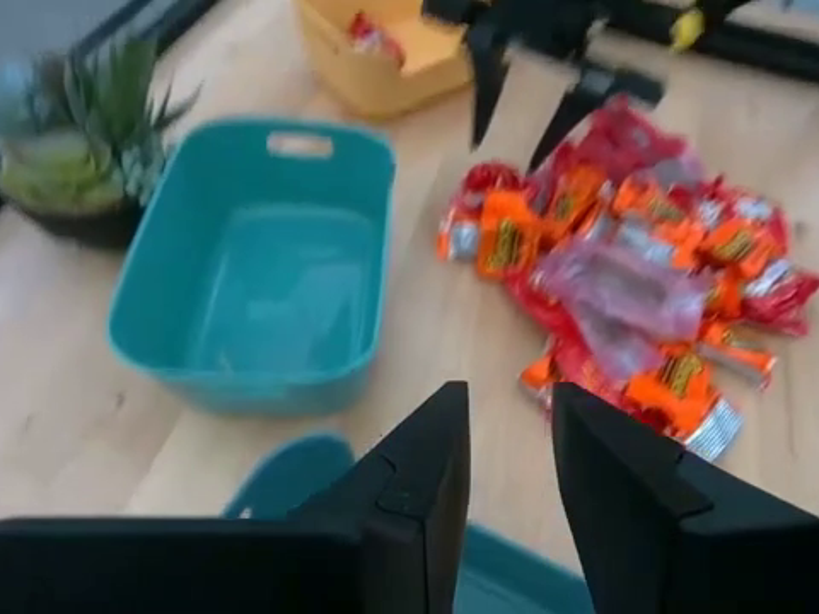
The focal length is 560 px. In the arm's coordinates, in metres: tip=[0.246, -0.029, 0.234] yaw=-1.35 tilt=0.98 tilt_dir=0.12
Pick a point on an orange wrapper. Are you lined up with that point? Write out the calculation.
Orange wrapper: pixel (507, 249)
Going straight down, the gripper lands at: (429, 599)
Gap right in the picture: about 0.049 m
Gap up in the picture: about 0.237 m
Picture right, in the arm's axes = (cos(yaw), sin(yaw)) = (cos(-1.35), sin(-1.35)) = (0.219, -0.976)
Picture up, in the arm's axes = (-sin(yaw), cos(yaw)) = (0.976, 0.219)
Move = gap right * picture right + gap up * picture up = 0.049 * (0.219, -0.976) + 0.237 * (0.976, 0.219) = (0.242, 0.004) m
Goal = tip + move = (0.246, -0.029) + (0.242, 0.004) = (0.488, -0.025) m
Length of the move = sqrt(0.242^2 + 0.004^2) = 0.242 m
Lined up (within 0.02 m)? 0.242 >= 0.02, so no
